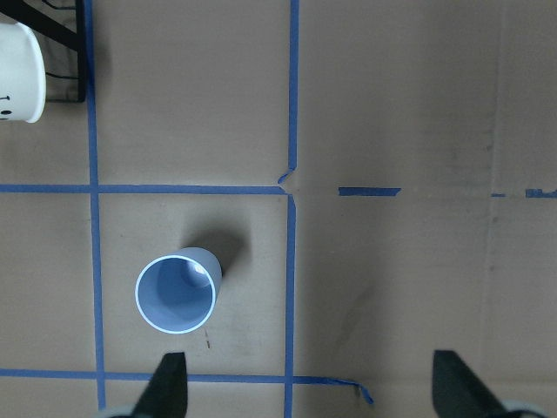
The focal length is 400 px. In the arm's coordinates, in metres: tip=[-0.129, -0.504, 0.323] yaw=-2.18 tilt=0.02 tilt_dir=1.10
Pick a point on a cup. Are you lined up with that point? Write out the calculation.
Cup: pixel (178, 285)
Spot straight below the gripper: (296, 228)
Gap right in the image ≈ -0.142 m
Gap up in the image ≈ -0.065 m
Image right, in the arm's axes = (cos(yaw), sin(yaw)) = (cos(-2.18), sin(-2.18)) = (-0.572, -0.820)
Image up, in the arm's axes = (-sin(yaw), cos(yaw)) = (0.820, -0.572)
Move = gap right · image right + gap up · image up = -0.142 · (-0.572, -0.820) + (-0.065) · (0.820, -0.572) = (0.028, 0.154) m
Goal = tip + move = (-0.129, -0.504) + (0.028, 0.154) = (-0.101, -0.350) m
Length of the move = √(0.028² + 0.154²) = 0.157 m
Lined up (within 0.02 m)? 0.157 ≥ 0.02, so no
